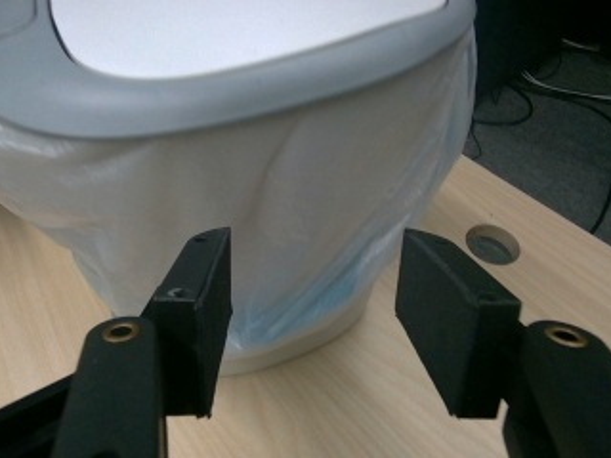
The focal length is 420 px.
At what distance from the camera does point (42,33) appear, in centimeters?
14.6
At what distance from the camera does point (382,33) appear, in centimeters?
14.6
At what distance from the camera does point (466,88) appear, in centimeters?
20.9
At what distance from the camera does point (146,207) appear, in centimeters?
15.0
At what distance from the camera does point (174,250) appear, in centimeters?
17.5
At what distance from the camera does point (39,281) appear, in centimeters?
36.6
